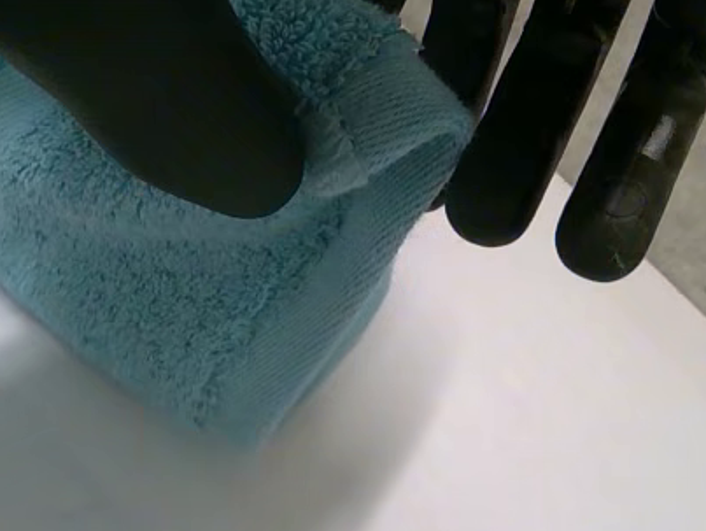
Is the white tabletop at x=536, y=512 nearer the camera than the spot at x=661, y=127, or is it the reverse?
The spot at x=661, y=127.
Please determine how far apart the spot at x=535, y=475 and the white tabletop at x=536, y=512 are.
0.018 m.
depth from camera for the spot at x=564, y=279
0.443 m.
